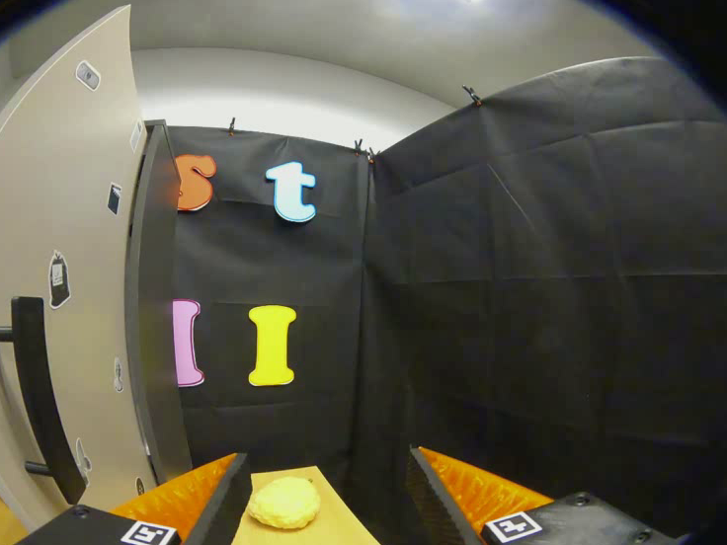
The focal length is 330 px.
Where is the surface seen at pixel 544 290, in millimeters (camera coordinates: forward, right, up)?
(541, 351, -27)

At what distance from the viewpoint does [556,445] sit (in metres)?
0.440

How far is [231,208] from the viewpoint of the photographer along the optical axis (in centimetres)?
87.9

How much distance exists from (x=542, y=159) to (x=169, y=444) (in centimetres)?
91.7

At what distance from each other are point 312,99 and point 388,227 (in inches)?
32.03

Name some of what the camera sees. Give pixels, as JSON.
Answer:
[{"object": "door", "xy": [43, 276]}]

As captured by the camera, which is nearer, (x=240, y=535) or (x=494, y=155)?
(x=240, y=535)

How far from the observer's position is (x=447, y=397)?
69.8 centimetres

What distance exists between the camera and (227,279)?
85.1cm

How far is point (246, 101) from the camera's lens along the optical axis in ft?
3.506

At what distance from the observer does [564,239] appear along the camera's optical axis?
51.4 cm

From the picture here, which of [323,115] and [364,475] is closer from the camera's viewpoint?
[364,475]

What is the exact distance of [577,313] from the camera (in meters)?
0.478

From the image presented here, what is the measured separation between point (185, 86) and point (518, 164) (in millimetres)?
1245

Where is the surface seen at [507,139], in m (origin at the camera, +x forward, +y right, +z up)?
(0.622, 0.336, 0.354)

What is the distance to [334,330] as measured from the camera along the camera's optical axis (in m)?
1.009

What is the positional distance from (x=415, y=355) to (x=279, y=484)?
1.666 feet

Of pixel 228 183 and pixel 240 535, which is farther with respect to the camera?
pixel 228 183
